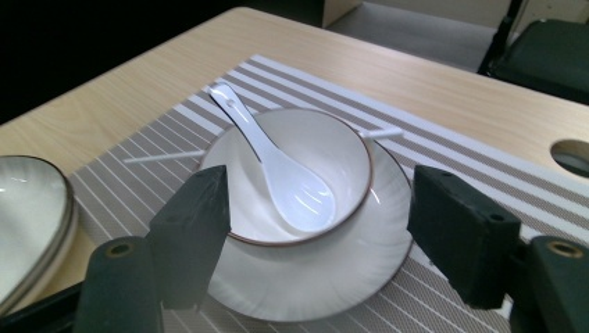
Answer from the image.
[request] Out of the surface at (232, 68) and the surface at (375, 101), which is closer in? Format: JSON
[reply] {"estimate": "surface at (375, 101)"}
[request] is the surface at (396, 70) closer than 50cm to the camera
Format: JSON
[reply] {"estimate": true}
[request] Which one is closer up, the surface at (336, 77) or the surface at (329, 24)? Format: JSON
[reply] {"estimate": "surface at (336, 77)"}
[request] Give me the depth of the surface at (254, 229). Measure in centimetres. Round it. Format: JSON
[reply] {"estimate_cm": 23}
